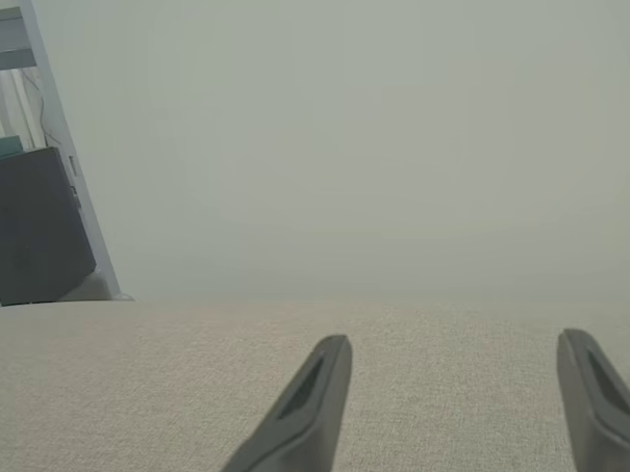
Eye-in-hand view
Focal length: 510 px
Query: Under 4 cm from the camera, the spot at (626, 417)?
Result: no
Query: I need the actual distance from the dark computer tower seen at (21, 224) to the spot at (626, 417), not the on-screen one. Give it in centimetres.
Result: 188.6
Query: From where the camera sits, does the spot at (550, 71) lie nearer than the dark computer tower seen at (21, 224)?
Result: yes
Query: Less than 100 cm between the lens and the spot at (623, 251)?
Result: yes
Query: What is the range offset of the spot at (92, 354) behind the spot at (519, 435) in centimetres?
Result: 26.8
Query: Give me the range from the camera to the spot at (447, 95). Give it in centimetres.
Result: 79.4
